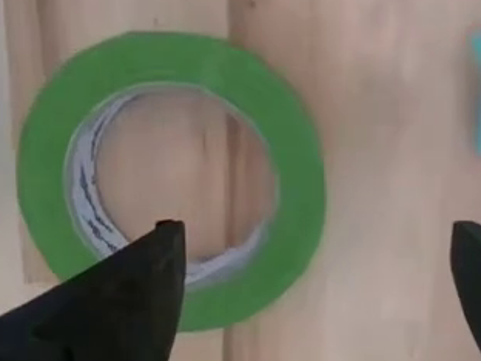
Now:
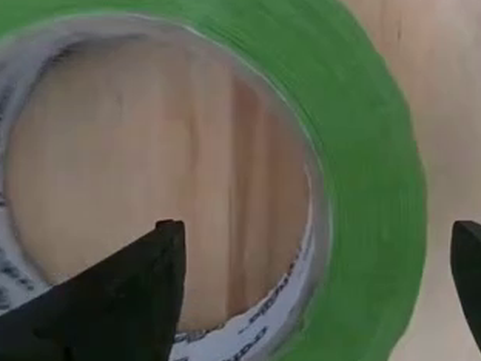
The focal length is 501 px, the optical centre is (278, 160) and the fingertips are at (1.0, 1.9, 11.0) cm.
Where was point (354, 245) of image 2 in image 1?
[288, 205]
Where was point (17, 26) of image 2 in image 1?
[117, 90]
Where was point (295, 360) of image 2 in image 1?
[259, 268]
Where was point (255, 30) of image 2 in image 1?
[238, 90]
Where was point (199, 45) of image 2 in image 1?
[209, 97]
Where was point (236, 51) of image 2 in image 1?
[228, 101]
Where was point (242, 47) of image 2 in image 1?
[231, 98]
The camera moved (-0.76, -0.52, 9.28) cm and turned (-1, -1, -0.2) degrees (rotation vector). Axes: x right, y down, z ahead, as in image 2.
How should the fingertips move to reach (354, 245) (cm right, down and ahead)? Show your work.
Same point in image 1: (288, 205)
Lens distortion: small
Without the rotation = (288, 205) rotated by (1, 1, 0.2) degrees = (297, 196)
Shift in x = 297 - 354 = -57 px
Pixels from centre = 297 - 278 = 19 px
Depth = (focal length × move right - pixels from centre × move ahead) / shift = (501 × (-0.76) - 19 × 9.28) / (-57) = (-380.76 - 176.32) / (-57) = -557.08 / (-57) = 9.8 cm
Right of the camera = (x - centre x) × depth / focal length = (354 - 278) × 9.8 / 501 = 1.5 cm
Down from the camera = (y - centre y) × depth / focal length = (245 - 160) × 9.8 / 501 = 1.7 cm
Offset = (right, down, depth) - fingertips = (1.5, 1.7, 9.8) - (1.0, 1.9, 11.0) = (0.5, -0.2, -1.2) cm
Between the fingers? yes
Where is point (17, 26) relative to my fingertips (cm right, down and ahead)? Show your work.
Same point in image 1: (117, 90)
Lens distortion: small
Without the rotation = (117, 90) rotated by (1, 1, 0.2) degrees = (126, 81)
Shift in x = 126 - 17 = 109 px
Pixels from centre = 126 - 278 = -152 px
Depth = (focal length × move right - pixels from centre × move ahead) / shift = (501 × (-0.76) - (-152) × 9.28) / 109 = (-380.76 - (-1410.56)) / 109 = 1029.8 / 109 = 9.4 cm
Right of the camera = (x - centre x) × depth / focal length = (17 - 278) × 9.4 / 501 = -4.9 cm
Down from the camera = (y - centre y) × depth / focal length = (26 - 160) × 9.4 / 501 = -2.5 cm
Offset = (right, down, depth) - fingertips = (-4.9, -2.5, 9.4) - (1.0, 1.9, 11.0) = (-5.9, -4.4, -1.6) cm
Between the fingers? no
